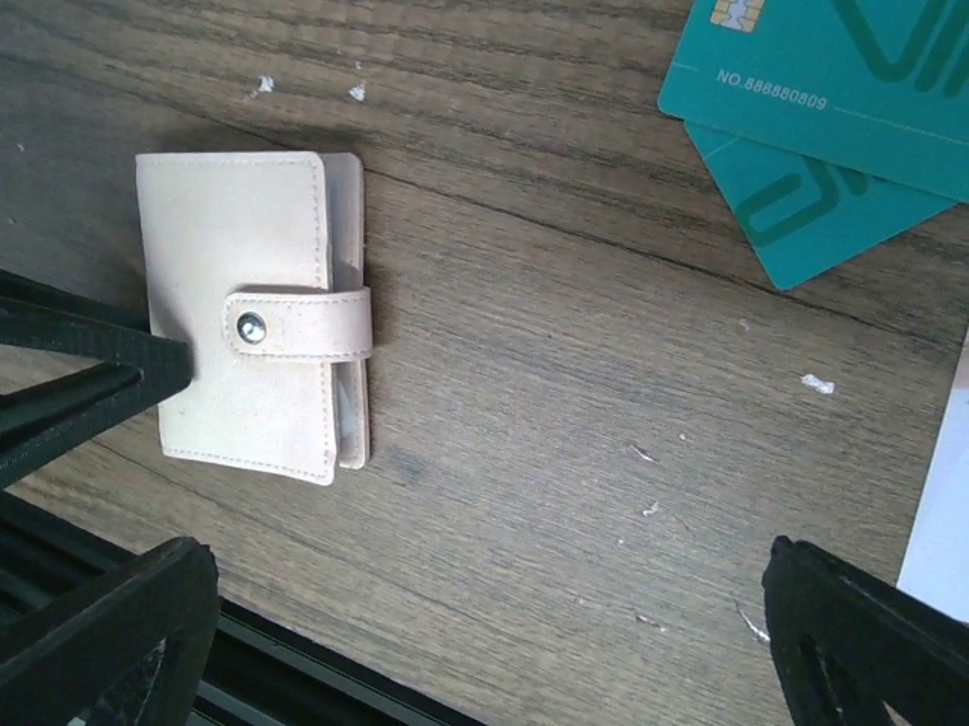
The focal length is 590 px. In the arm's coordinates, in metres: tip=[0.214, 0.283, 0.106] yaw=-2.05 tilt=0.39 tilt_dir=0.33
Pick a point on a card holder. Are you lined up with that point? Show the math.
Card holder: pixel (253, 235)
Spot straight below the gripper: (577, 425)
Error right in the image: about -0.097 m
Error up in the image: about 0.058 m
Image right, in the arm's axes = (cos(yaw), sin(yaw)) = (cos(-2.05), sin(-2.05)) = (-0.461, -0.887)
Image up, in the arm's axes = (-sin(yaw), cos(yaw)) = (0.887, -0.461)
Move = error right * image right + error up * image up = -0.097 * (-0.461, -0.887) + 0.058 * (0.887, -0.461) = (0.096, 0.059) m
Goal = tip + move = (0.214, 0.283) + (0.096, 0.059) = (0.310, 0.342) m
Distance to move = sqrt(0.096^2 + 0.059^2) = 0.113 m
Lined up (within 0.02 m)? 0.113 >= 0.02, so no
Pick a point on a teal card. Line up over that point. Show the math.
Teal card: pixel (809, 212)
Spot straight below the gripper: (577, 425)
Error right in the image: about 0.060 m
Error up in the image: about 0.063 m
Image right, in the arm's axes = (cos(yaw), sin(yaw)) = (cos(-2.05), sin(-2.05)) = (-0.461, -0.887)
Image up, in the arm's axes = (-sin(yaw), cos(yaw)) = (0.887, -0.461)
Move = error right * image right + error up * image up = 0.060 * (-0.461, -0.887) + 0.063 * (0.887, -0.461) = (0.028, -0.082) m
Goal = tip + move = (0.214, 0.283) + (0.028, -0.082) = (0.242, 0.201) m
Distance to move = sqrt(0.028^2 + (-0.082)^2) = 0.087 m
Already lined up (within 0.02 m)? 0.087 >= 0.02, so no
